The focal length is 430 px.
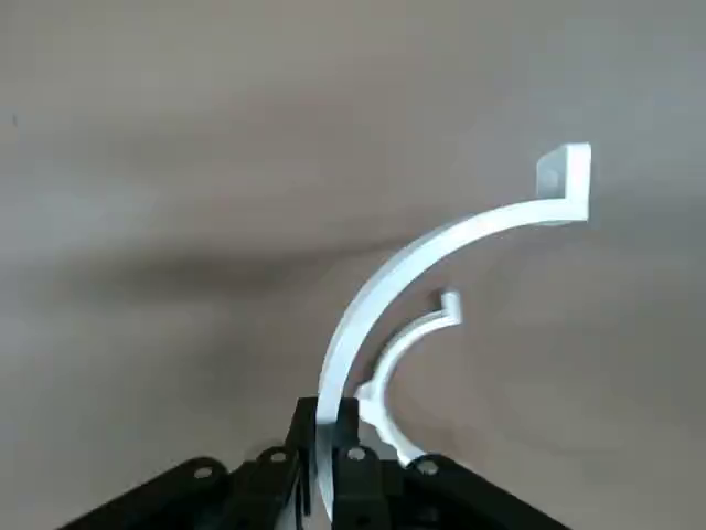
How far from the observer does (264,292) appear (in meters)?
0.298

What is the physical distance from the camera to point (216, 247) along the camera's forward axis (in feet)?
0.982

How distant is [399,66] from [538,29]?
8.6cm

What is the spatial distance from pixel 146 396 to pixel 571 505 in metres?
0.314

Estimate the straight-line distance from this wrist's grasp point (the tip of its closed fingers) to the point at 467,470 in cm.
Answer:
6.5

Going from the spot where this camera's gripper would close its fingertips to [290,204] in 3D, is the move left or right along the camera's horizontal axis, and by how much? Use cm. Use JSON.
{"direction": "left", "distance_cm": 3.5}

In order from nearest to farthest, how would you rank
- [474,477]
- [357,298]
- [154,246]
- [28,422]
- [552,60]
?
[474,477], [357,298], [552,60], [154,246], [28,422]

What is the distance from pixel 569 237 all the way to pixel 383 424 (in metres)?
0.170

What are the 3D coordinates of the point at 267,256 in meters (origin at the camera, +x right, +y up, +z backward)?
(-0.060, 0.007, -0.295)

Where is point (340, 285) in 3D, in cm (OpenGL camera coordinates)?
(-1.0, -1.3, -29.1)

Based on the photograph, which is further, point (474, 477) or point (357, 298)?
point (357, 298)

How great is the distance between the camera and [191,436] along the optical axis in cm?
31.7

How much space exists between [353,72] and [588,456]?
29.8 centimetres

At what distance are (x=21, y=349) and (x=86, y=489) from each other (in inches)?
4.76

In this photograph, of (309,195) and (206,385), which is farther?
(206,385)

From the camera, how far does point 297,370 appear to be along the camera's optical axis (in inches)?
11.83

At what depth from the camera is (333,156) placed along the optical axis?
11.11 inches

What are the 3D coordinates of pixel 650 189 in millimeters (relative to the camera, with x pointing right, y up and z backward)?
(181, 47, -259)

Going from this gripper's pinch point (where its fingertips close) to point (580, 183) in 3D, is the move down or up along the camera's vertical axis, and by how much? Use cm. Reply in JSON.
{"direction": "up", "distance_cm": 8.1}

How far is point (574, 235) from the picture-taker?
0.880 feet

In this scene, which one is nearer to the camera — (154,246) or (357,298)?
(357,298)

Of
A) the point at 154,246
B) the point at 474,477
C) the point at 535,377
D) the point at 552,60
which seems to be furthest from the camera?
the point at 154,246

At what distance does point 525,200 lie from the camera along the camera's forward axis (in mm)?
270

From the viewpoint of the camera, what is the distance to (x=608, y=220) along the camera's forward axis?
26.5 cm

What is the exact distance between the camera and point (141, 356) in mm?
316

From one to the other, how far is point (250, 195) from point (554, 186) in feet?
0.667

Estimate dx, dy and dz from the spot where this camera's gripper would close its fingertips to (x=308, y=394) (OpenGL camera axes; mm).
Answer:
(-24, -36, -146)
